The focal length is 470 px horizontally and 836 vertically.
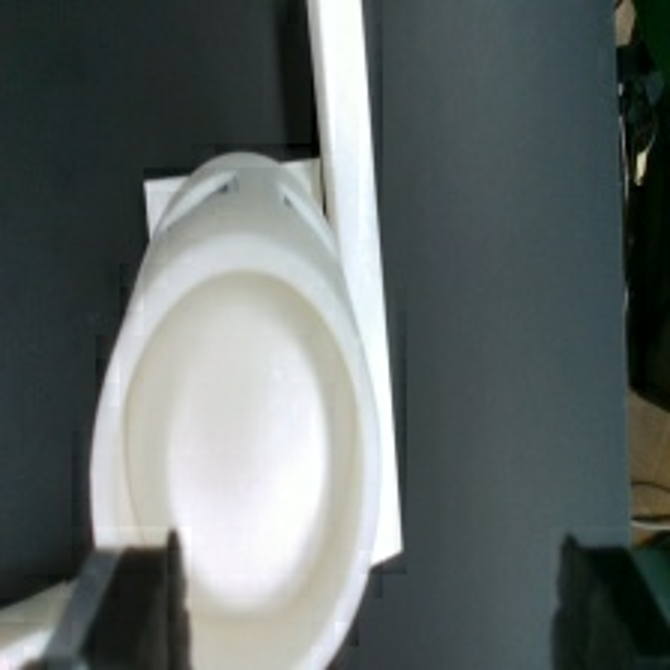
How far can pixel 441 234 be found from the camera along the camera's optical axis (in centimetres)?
26.9

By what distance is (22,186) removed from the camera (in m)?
0.226

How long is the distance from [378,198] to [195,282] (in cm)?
17.3

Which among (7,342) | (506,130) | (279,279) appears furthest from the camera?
(506,130)

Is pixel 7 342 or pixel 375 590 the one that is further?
pixel 375 590

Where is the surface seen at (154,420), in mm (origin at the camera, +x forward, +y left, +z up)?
(108, 42, -12)

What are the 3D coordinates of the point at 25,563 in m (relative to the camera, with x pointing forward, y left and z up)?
(0.239, 0.159, -0.067)

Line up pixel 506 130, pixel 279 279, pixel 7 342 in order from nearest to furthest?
1. pixel 279 279
2. pixel 7 342
3. pixel 506 130

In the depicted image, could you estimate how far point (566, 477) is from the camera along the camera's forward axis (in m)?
0.298

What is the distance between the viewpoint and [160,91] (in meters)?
0.234

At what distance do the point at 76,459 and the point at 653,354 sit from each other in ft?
4.287

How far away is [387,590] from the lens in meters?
0.280

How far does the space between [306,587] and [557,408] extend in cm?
22.9

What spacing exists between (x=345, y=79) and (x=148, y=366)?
0.143m

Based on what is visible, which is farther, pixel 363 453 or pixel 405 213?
pixel 405 213

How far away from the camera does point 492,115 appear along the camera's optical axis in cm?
26.9

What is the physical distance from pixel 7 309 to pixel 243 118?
12.5 centimetres

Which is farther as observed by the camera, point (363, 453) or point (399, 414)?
point (399, 414)

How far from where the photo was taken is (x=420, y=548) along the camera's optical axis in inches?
11.10

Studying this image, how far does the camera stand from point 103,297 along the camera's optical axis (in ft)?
0.776

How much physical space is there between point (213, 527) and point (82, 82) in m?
0.176

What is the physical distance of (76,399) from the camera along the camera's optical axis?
23.8 centimetres

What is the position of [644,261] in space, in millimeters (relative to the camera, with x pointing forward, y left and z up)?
(1138, -732, 92)
